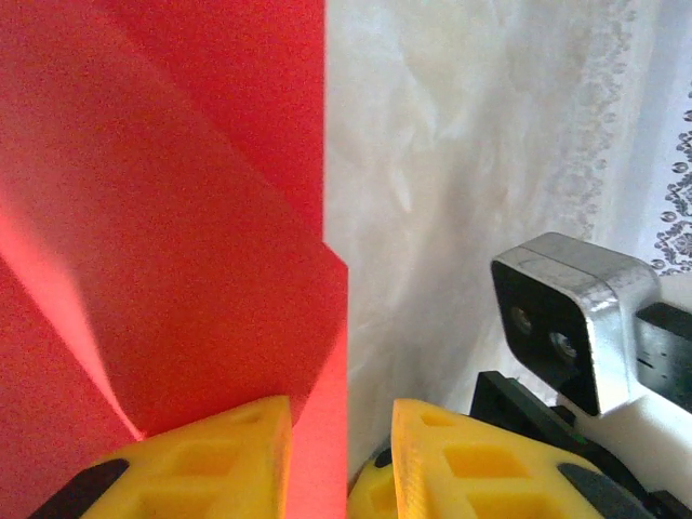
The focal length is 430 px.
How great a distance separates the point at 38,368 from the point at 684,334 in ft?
0.42

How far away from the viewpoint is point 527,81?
193 mm

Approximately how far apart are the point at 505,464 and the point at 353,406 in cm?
6.9

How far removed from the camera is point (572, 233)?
1.054 feet

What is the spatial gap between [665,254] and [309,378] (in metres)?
0.59

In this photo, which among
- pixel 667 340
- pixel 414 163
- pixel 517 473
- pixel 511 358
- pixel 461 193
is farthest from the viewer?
pixel 511 358

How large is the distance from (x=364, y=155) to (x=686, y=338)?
0.09 metres

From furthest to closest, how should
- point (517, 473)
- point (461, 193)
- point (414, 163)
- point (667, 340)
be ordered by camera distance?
point (461, 193), point (414, 163), point (667, 340), point (517, 473)

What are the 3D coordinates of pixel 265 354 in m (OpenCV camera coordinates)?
(-0.016, 0.019, 0.090)

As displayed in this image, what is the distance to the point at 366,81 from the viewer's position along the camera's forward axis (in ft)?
0.35

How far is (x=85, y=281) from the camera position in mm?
63

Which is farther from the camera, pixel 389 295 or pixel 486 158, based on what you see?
pixel 486 158

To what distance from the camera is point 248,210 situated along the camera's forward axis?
0.08 m

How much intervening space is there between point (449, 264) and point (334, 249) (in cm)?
7.0

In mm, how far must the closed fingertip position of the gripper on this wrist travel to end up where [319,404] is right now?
13

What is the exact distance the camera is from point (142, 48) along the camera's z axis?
6.4cm

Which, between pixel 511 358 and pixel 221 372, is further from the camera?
pixel 511 358

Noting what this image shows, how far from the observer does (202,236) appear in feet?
0.25

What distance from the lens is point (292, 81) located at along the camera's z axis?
0.286 ft

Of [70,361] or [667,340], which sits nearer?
[70,361]

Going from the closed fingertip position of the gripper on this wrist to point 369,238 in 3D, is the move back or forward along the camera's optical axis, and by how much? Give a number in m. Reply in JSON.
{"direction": "forward", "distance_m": 0.028}

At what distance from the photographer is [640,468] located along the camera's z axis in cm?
13.2

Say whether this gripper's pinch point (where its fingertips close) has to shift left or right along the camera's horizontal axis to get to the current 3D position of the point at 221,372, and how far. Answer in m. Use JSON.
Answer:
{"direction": "left", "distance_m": 0.024}

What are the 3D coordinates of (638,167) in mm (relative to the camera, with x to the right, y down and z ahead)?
(375, -120, 527)

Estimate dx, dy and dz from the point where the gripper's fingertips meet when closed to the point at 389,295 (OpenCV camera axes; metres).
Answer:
(0.015, -0.024, 0.042)

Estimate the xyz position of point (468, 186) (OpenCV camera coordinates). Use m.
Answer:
(0.051, -0.030, 0.166)

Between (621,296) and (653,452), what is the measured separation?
6.1 cm
